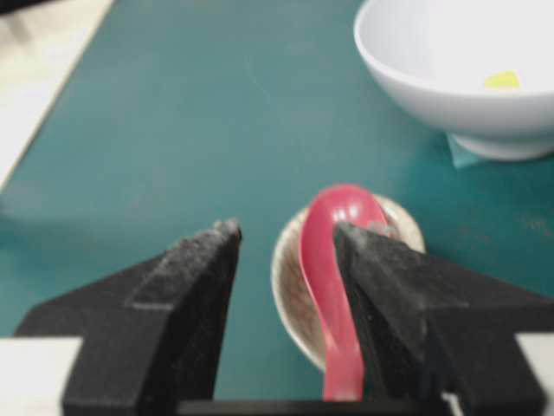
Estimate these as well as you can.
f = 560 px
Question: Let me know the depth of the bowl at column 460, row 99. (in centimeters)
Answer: 23.4

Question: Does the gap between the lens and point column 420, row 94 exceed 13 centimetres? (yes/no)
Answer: Yes

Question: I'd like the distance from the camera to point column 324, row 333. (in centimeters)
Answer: 24.8

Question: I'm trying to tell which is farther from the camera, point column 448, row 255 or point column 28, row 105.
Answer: point column 28, row 105

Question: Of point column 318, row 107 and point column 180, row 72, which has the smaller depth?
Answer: point column 318, row 107

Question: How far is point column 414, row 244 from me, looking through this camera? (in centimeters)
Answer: 24.6

